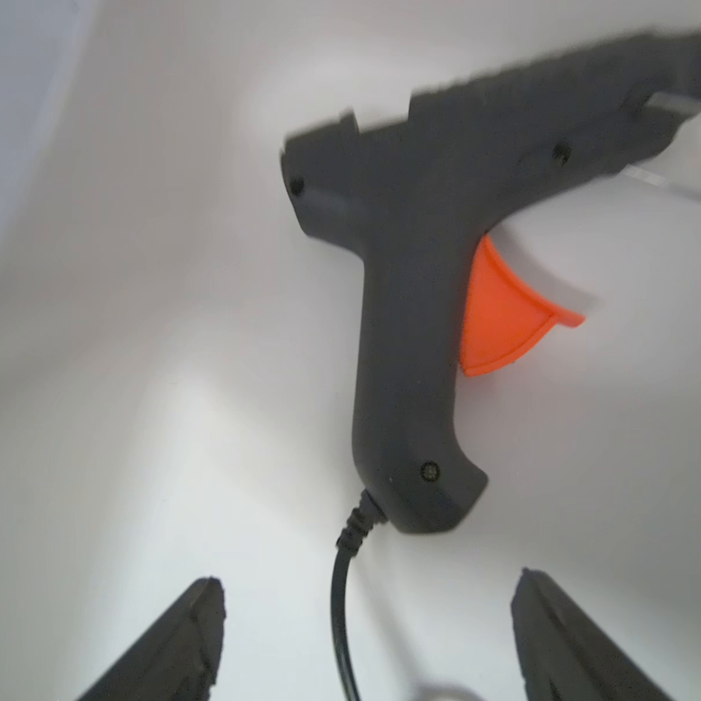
Operator: State the lateral offset of the black hot melt glue gun @ (410,243) with respect to the gripper tips. In inches, please.
Robot: 0.8 inches right
Operator: I need the approach-axis distance from the fingertips to the black hot melt glue gun @ (410,243). In inches, please.
Robot: 2.4 inches
Operator: up/down in my cam frame to face the black hot melt glue gun @ (410,243)
Robot: Up
